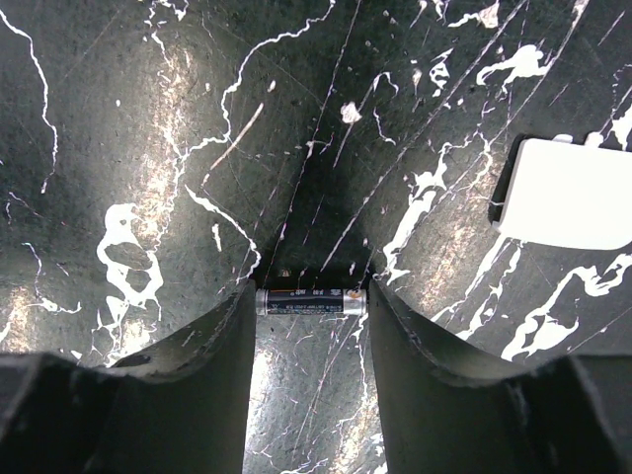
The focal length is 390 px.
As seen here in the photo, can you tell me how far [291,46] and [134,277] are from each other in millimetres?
103

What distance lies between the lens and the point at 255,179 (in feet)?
0.441

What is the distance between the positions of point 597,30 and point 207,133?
125 mm

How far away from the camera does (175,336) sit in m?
0.092

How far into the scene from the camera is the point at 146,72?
0.120 metres

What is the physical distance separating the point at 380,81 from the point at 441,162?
0.112 feet

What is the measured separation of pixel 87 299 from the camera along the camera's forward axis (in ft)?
0.508

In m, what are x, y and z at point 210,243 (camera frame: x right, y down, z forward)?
(-0.041, 0.001, 0.144)

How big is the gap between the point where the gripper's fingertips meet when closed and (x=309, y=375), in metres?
0.046

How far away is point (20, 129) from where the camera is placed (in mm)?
127

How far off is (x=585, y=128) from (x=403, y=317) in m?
0.091

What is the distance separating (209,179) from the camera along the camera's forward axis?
0.135m

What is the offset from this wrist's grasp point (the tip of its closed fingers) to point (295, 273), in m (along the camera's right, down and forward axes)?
(-0.008, -0.007, 0.001)

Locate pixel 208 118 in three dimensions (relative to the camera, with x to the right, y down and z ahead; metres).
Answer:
(-0.036, -0.040, 0.126)

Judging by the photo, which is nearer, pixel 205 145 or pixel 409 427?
pixel 409 427

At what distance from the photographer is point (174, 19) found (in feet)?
0.375

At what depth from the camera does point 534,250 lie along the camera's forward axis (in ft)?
0.478

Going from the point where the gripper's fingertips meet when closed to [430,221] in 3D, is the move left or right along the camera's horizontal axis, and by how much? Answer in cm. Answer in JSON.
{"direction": "right", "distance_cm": 4.2}

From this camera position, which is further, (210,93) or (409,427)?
(210,93)

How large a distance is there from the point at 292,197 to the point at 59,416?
0.346 ft

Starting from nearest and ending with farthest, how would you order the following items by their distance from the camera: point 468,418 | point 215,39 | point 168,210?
point 468,418 < point 215,39 < point 168,210

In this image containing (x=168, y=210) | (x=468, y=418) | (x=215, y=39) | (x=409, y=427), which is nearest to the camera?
(x=468, y=418)

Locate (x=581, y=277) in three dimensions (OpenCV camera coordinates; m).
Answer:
(0.103, 0.015, 0.151)

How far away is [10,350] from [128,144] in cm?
11.1

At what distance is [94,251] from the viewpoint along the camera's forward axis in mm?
146

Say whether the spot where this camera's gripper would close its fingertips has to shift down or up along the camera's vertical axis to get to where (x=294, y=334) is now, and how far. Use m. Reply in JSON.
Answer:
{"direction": "down", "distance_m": 0.020}

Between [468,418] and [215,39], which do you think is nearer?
[468,418]
